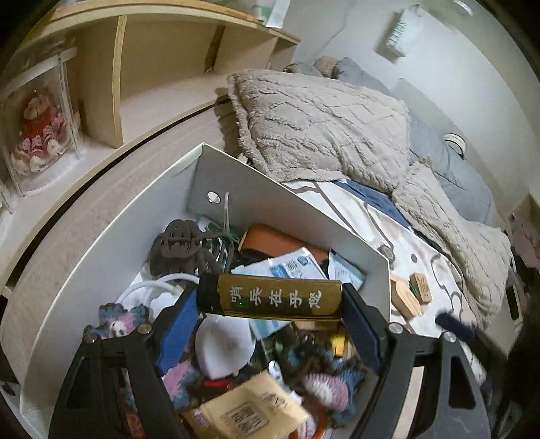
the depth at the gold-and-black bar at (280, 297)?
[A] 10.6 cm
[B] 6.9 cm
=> [A] 10.6 cm
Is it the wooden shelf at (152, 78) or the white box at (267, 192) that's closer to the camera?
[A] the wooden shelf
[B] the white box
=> [B] the white box
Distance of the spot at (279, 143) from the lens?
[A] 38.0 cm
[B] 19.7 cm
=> [A] 38.0 cm
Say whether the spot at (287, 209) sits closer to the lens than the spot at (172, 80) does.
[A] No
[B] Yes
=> [B] Yes
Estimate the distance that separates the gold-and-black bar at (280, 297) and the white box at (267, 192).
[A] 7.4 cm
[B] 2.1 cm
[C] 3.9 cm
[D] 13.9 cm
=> [D] 13.9 cm
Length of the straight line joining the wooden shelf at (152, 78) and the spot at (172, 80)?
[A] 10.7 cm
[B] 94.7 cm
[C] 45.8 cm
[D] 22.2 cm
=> [A] 10.7 cm
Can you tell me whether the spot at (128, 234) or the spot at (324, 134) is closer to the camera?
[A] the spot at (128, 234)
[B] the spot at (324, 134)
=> [A] the spot at (128, 234)
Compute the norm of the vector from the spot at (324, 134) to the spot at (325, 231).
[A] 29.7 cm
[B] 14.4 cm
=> [A] 29.7 cm
